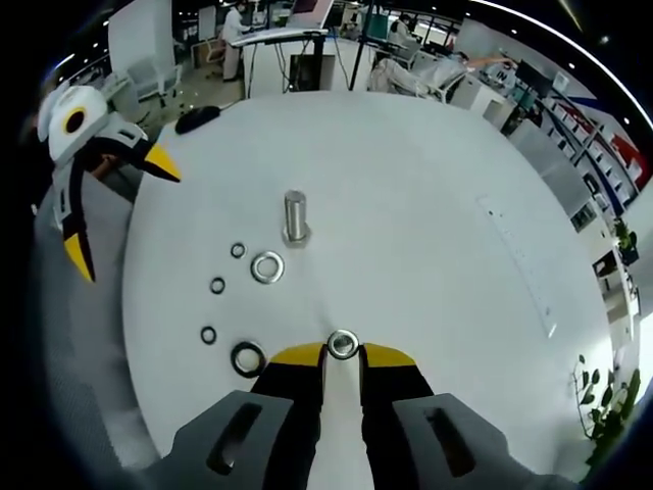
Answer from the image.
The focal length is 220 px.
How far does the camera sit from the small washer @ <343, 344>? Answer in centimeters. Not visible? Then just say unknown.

12.9 cm.

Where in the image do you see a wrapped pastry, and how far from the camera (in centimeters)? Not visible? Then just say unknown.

unknown

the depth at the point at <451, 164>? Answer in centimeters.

36.7 cm.

